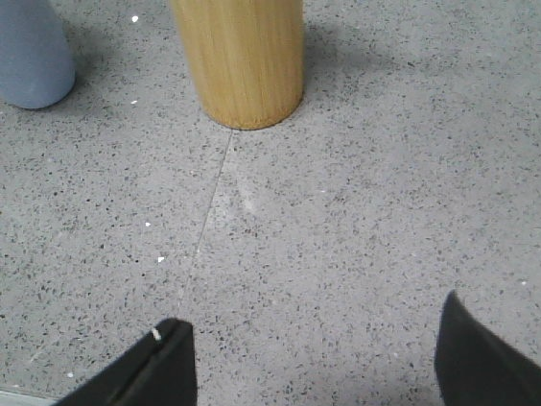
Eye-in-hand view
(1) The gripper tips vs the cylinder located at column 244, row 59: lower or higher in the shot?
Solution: lower
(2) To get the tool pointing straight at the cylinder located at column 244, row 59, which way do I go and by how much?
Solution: 0.040 meters to the left / 0.061 meters up
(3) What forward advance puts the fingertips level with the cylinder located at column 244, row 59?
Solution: approximately 0.202 meters
